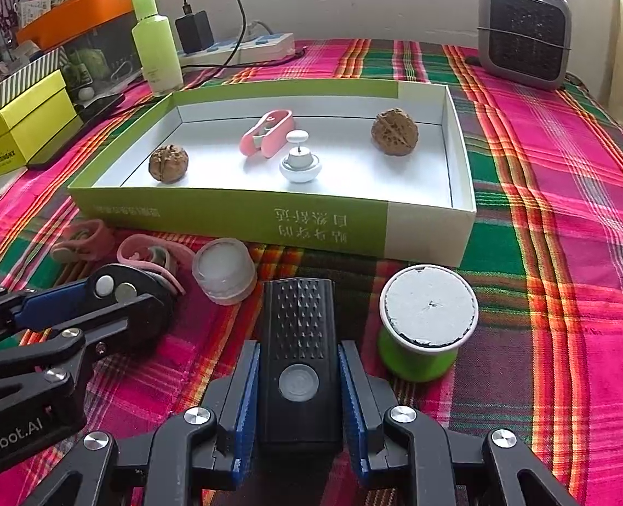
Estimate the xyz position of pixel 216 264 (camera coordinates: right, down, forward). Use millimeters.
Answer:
(-42, 5, 145)

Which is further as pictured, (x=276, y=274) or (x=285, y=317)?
(x=276, y=274)

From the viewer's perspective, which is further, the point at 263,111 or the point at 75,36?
the point at 75,36

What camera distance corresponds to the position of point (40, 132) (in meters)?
0.360

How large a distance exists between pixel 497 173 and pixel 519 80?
0.235m

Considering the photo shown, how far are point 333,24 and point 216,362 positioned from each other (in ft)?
2.018

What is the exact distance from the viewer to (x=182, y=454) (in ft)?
0.199

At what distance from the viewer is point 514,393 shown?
4.23 inches

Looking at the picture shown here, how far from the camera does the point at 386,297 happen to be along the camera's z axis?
0.110 metres

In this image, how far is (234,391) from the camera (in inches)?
3.41

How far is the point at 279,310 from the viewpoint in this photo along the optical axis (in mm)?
119

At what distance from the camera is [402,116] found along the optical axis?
0.197 meters

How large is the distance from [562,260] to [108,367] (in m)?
0.238

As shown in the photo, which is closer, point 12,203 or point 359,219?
point 359,219

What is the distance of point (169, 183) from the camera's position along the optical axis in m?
0.223

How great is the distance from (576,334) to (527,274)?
4.0 centimetres

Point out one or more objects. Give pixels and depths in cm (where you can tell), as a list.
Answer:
- plaid cloth (571,282): 13.5 cm
- clear round cap (225,268)
- green spool (426,323): 10.1 cm
- green-sided box lid (243,212): 15.8 cm

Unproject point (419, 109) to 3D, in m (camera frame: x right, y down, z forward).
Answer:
(0.084, -0.111, 0.234)
